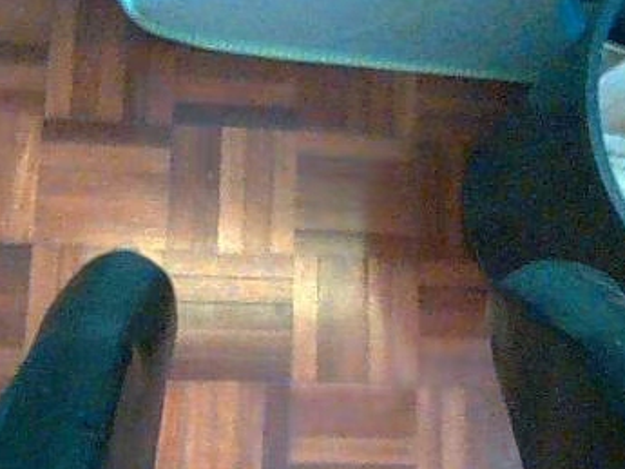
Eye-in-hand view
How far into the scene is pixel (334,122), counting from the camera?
The camera is 71.0 centimetres from pixel (334,122).
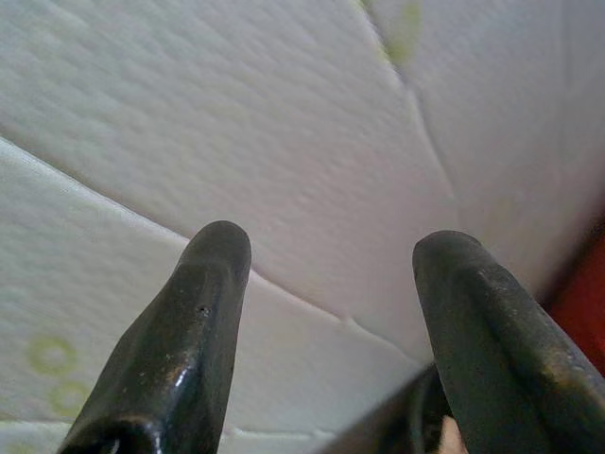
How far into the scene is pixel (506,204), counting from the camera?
The camera is 28.4 centimetres from pixel (506,204).
